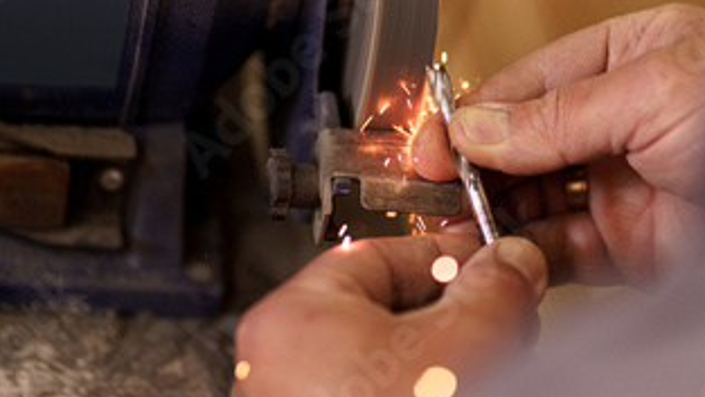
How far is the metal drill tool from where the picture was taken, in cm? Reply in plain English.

Around 68.7 centimeters.

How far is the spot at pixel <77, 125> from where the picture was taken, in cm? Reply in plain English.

Around 79.8 centimeters.

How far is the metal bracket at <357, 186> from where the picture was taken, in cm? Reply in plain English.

Around 71.4 centimeters.

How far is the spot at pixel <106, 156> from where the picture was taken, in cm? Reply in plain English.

Around 79.4 centimeters.

